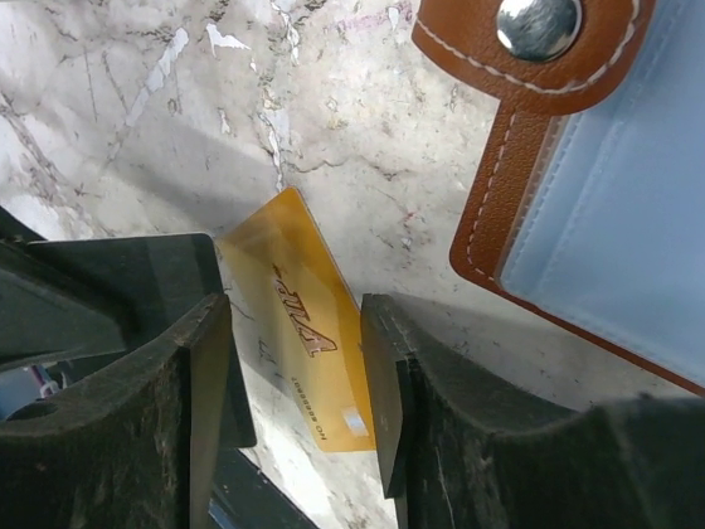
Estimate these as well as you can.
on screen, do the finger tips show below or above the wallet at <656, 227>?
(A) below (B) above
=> A
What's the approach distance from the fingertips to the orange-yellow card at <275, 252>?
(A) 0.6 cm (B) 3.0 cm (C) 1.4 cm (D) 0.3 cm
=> B
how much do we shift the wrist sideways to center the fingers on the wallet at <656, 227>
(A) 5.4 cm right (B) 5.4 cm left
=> A
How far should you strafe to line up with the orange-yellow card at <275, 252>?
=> 0.9 cm left
